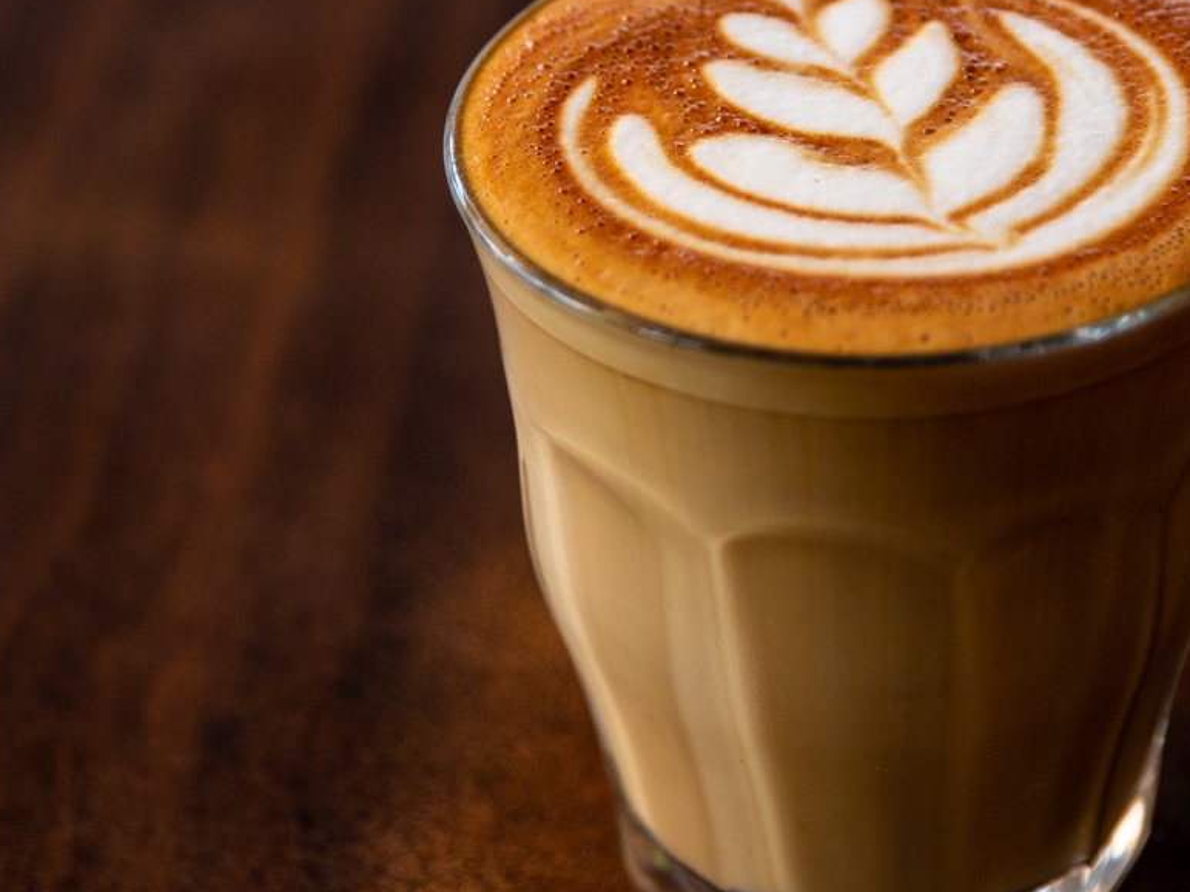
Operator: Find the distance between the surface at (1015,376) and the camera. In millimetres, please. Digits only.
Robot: 385
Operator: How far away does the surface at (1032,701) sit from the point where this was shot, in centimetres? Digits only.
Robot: 42.2
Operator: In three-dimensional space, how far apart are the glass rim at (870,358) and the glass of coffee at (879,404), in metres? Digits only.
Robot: 0.007
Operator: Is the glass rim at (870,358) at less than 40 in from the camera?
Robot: yes
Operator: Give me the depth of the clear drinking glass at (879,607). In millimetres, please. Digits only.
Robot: 405
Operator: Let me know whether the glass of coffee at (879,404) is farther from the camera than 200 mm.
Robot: yes
